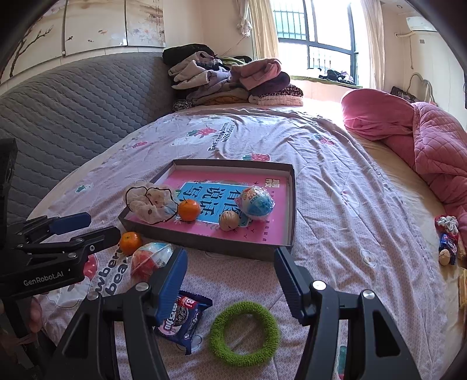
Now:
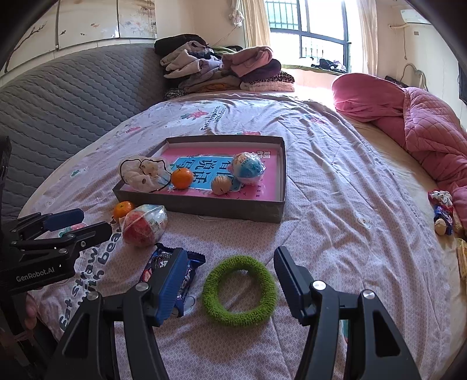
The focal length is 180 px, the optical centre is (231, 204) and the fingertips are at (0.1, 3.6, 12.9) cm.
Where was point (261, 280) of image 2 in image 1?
[265, 325]
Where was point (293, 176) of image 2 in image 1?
[302, 210]
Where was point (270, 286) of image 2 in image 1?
[273, 331]
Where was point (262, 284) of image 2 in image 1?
[266, 329]
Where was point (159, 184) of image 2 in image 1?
[165, 214]
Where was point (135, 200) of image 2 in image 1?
[141, 230]
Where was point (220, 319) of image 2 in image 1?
[226, 360]
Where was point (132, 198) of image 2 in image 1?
[138, 228]
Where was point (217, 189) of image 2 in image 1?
[225, 226]
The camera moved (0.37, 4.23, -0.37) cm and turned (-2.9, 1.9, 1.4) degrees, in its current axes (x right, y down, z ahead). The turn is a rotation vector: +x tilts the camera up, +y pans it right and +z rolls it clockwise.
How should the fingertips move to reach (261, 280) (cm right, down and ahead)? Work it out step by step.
Match in image 1: (265, 325)
Lens distortion: too large to triangulate
Depth by eye ≈ 16.6 cm
Right of the camera ≈ 3.0 cm
Down from the camera ≈ 7.5 cm
Offset = (right, down, depth) − fingertips = (3.0, 7.5, 16.6) − (0.1, 3.6, 12.9) = (2.9, 3.9, 3.7) cm
Would closing now pinch that exact spot? no
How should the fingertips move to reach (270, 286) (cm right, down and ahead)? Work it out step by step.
Match in image 1: (273, 331)
Lens distortion: too large to triangulate
Depth by eye ≈ 15.9 cm
Right of the camera ≈ 3.7 cm
Down from the camera ≈ 7.9 cm
Offset = (right, down, depth) − fingertips = (3.7, 7.9, 15.9) − (0.1, 3.6, 12.9) = (3.6, 4.3, 3.0) cm
Would closing now pinch that exact spot? no
